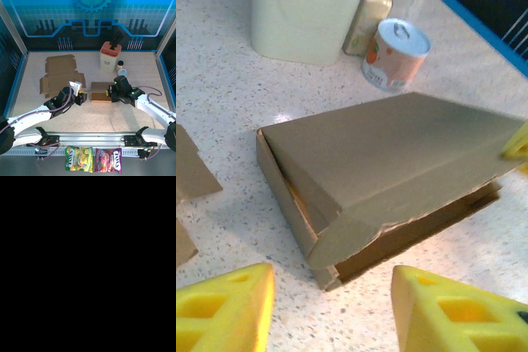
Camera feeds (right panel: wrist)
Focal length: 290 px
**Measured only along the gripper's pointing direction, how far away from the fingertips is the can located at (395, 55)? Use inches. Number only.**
13

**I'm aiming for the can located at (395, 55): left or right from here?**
right

